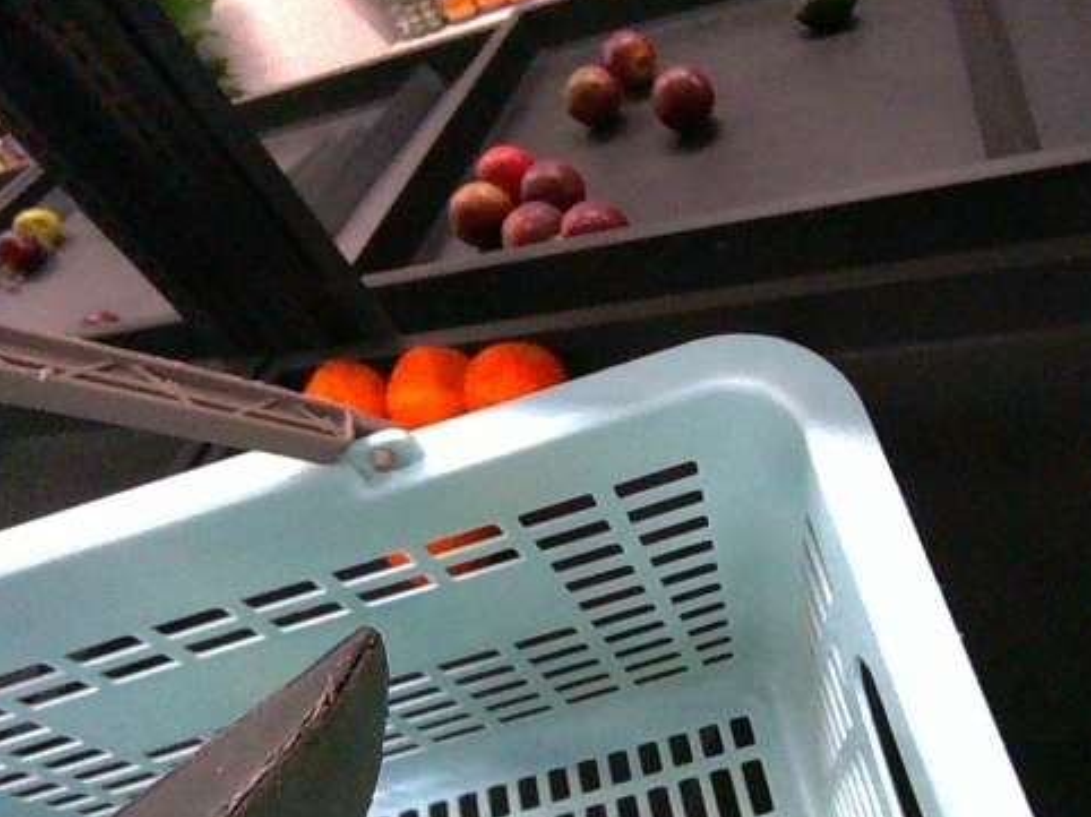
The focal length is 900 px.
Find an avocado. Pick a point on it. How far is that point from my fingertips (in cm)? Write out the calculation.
Where the fingertips would meet: pixel (752, 668), depth ≈ 10.0 cm
Avocado: pixel (827, 3), depth ≈ 117.2 cm
Ahead = object depth - fingertip depth = 117.2 - 10.0 = 107.2 cm
Right of the fingertips ≈ 18.3 cm
Down from the fingertips ≈ -62.8 cm
Straight-line distance = √(ahead² + right² + down²) = √(107.2² + 18.3² + (-62.8)²) = 125.6 cm
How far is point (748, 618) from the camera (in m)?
0.344
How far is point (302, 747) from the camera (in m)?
0.079
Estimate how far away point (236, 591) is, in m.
0.274
